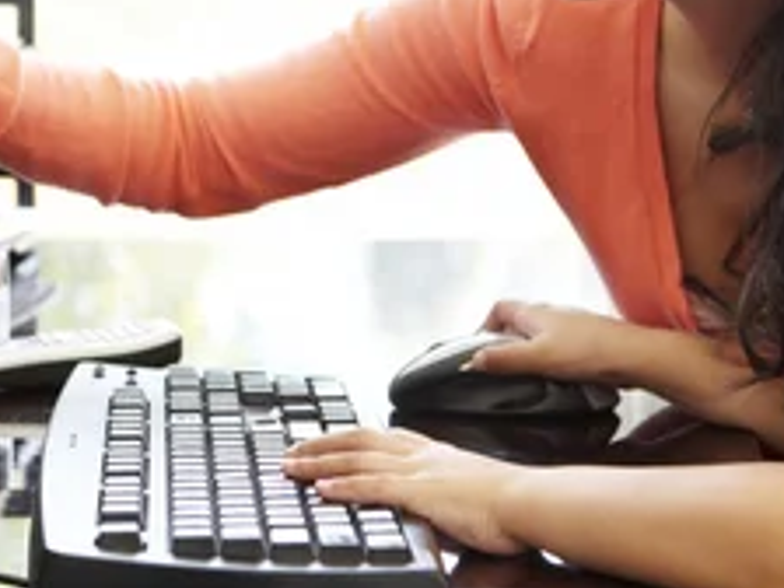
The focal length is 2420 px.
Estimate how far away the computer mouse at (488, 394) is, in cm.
144.6
